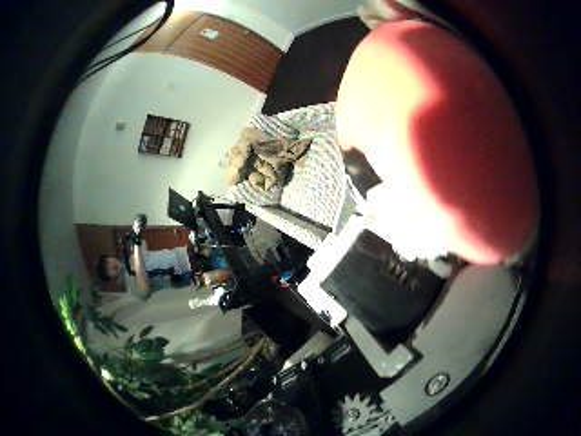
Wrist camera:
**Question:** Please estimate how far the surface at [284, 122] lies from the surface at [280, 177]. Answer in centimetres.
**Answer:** ~40.7 cm

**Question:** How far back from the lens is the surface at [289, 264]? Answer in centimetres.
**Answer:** ~91.7 cm

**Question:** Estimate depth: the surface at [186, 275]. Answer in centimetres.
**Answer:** ~76.1 cm

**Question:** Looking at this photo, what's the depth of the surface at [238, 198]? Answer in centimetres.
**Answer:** ~88.3 cm

